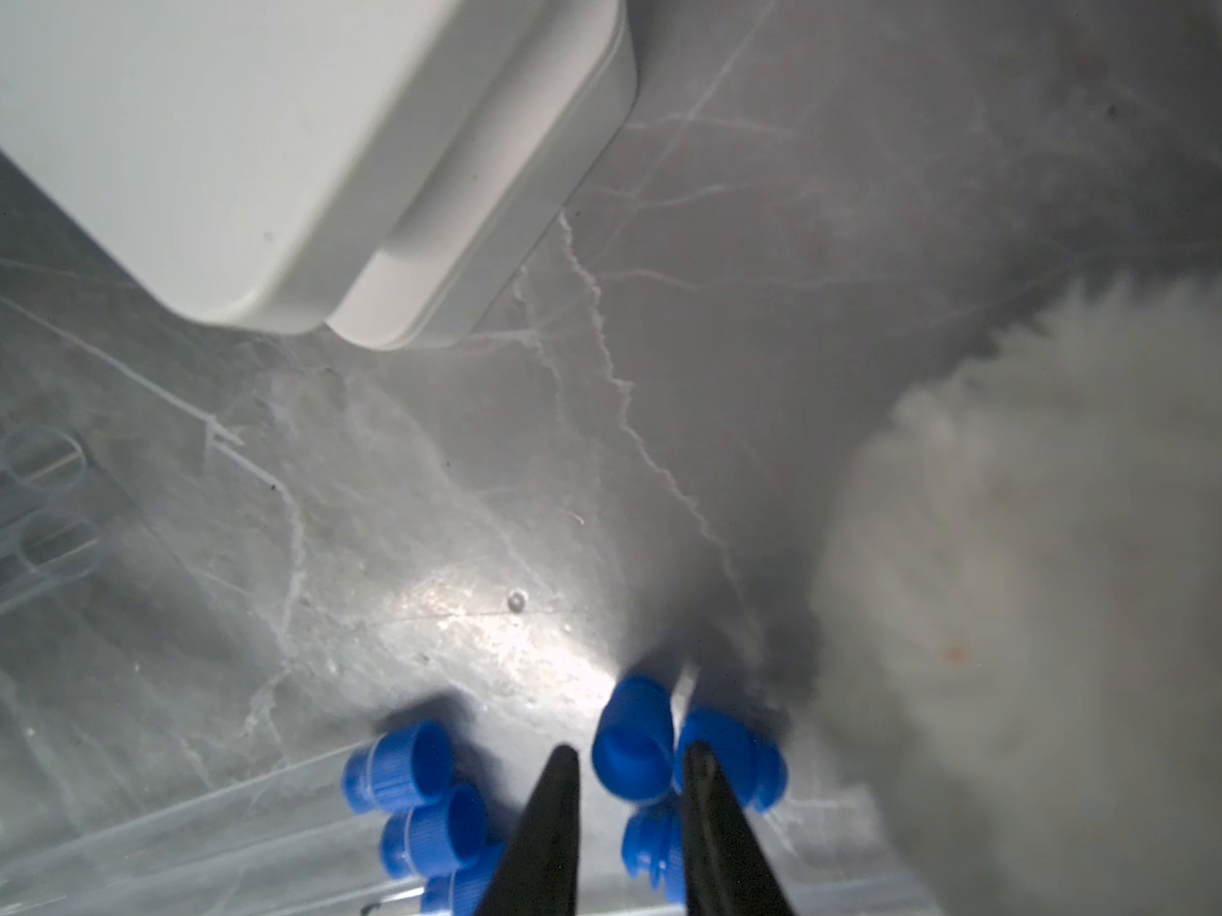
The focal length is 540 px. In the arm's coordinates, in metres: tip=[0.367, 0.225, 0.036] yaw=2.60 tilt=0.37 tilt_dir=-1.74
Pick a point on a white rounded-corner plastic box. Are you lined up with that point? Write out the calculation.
White rounded-corner plastic box: at (315, 162)
Where the gripper would land: (620, 765)
Offset right in the image ~ -0.027 m
Offset up in the image ~ 0.083 m
Image right, in the arm's axes = (cos(yaw), sin(yaw)) = (cos(2.60), sin(2.60)) = (-0.857, 0.516)
Image up, in the arm's axes = (-sin(yaw), cos(yaw)) = (-0.516, -0.857)
Move = offset right * image right + offset up * image up = -0.027 * (-0.857, 0.516) + 0.083 * (-0.516, -0.857) = (-0.020, -0.085) m
Target = tip + move = (0.367, 0.225) + (-0.020, -0.085) = (0.347, 0.140) m
Distance to move = sqrt((-0.020)**2 + (-0.085)**2) = 0.087 m
Lined up (within 0.02 m)? 0.087 >= 0.02, so no
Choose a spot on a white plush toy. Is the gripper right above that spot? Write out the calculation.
White plush toy: at (1089, 582)
Where the gripper would land: (620, 765)
Offset right in the image ~ 0.084 m
Offset up in the image ~ 0.031 m
Image right, in the arm's axes = (cos(yaw), sin(yaw)) = (cos(2.60), sin(2.60)) = (-0.857, 0.516)
Image up, in the arm's axes = (-sin(yaw), cos(yaw)) = (-0.516, -0.857)
Move = offset right * image right + offset up * image up = 0.084 * (-0.857, 0.516) + 0.031 * (-0.516, -0.857) = (-0.088, 0.017) m
Target = tip + move = (0.367, 0.225) + (-0.088, 0.017) = (0.279, 0.242) m
Distance to move = sqrt((-0.088)**2 + 0.017**2) = 0.090 m
Lined up (within 0.02 m)? 0.090 >= 0.02, so no
